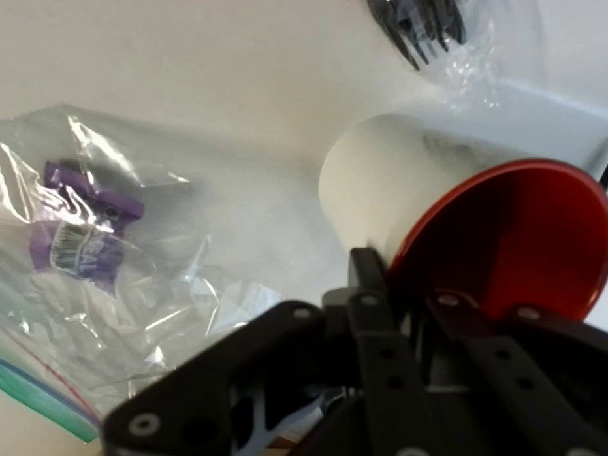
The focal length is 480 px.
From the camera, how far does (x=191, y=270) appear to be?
0.891ft

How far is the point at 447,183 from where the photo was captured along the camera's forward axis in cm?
14.8

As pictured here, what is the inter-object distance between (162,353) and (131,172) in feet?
0.388

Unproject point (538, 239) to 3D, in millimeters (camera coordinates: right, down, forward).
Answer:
(91, 5, 190)

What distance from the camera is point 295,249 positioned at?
0.946 feet

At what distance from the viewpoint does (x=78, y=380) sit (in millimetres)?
279

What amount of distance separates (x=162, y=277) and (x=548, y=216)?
0.634 ft

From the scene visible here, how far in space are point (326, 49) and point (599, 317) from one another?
35.2 cm

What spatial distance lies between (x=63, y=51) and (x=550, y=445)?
0.718 feet

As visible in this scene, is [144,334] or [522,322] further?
[144,334]

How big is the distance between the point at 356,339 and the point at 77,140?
177mm

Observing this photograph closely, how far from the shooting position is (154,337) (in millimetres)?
282

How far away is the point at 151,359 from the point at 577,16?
31.6cm

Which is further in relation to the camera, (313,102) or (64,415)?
(64,415)

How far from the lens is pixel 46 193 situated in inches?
8.81

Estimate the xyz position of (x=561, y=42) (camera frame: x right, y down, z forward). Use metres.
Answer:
(0.146, -0.105, 0.278)

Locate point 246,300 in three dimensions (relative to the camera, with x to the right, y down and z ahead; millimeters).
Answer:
(-36, 45, 294)

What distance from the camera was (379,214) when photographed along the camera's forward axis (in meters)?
0.168

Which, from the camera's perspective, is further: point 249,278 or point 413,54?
point 249,278

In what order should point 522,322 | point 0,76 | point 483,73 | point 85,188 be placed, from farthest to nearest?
point 483,73 → point 85,188 → point 0,76 → point 522,322

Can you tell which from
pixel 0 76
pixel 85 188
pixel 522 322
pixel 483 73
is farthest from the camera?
pixel 483 73

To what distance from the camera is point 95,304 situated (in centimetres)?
25.9

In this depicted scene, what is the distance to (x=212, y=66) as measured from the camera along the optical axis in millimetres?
224
